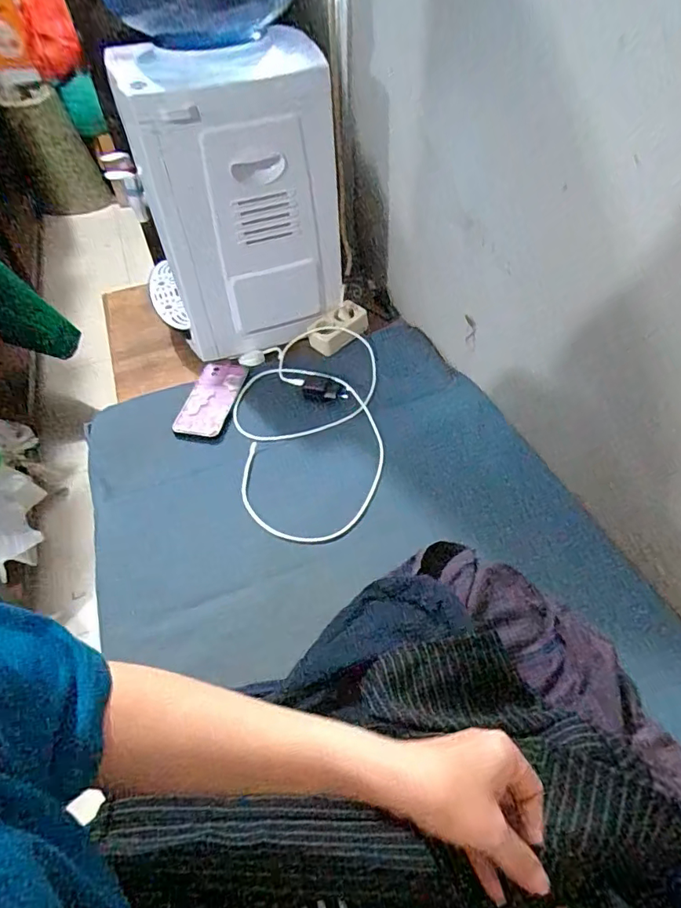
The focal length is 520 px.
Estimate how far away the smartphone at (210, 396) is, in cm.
86.2
